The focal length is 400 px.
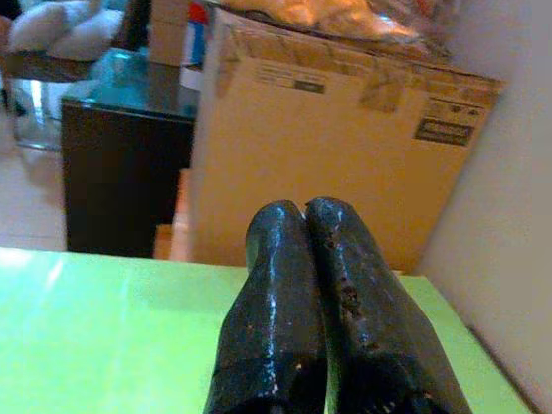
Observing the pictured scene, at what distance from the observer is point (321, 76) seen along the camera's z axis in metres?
0.40

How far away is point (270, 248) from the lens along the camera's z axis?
0.07 metres

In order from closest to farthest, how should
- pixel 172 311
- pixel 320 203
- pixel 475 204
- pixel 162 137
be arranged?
pixel 320 203
pixel 172 311
pixel 475 204
pixel 162 137

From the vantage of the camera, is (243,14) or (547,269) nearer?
(547,269)

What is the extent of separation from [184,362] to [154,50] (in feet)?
3.17

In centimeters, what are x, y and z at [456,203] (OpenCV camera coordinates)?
(22.9, -0.5, 51.0)

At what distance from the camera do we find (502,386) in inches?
15.59

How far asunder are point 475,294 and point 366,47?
308 mm

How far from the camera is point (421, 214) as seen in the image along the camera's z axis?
51.5 cm

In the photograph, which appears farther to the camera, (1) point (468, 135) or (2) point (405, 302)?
(1) point (468, 135)

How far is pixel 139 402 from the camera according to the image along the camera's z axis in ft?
0.97

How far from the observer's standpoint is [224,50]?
38.5 cm

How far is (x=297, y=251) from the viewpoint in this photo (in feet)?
0.24

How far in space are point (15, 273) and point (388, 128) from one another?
40.1cm

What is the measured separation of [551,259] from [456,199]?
141 millimetres

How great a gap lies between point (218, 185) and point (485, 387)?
33.6 centimetres

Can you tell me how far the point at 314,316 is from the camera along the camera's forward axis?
62 mm

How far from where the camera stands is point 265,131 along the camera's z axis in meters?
0.42

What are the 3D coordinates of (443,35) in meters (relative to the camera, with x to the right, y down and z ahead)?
(0.223, -0.229, 0.528)

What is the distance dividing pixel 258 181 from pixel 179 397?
0.23 m

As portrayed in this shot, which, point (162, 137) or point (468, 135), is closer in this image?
point (468, 135)

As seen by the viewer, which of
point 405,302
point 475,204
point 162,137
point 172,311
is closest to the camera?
point 405,302

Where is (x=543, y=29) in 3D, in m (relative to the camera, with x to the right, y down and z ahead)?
(0.283, -0.188, 0.417)
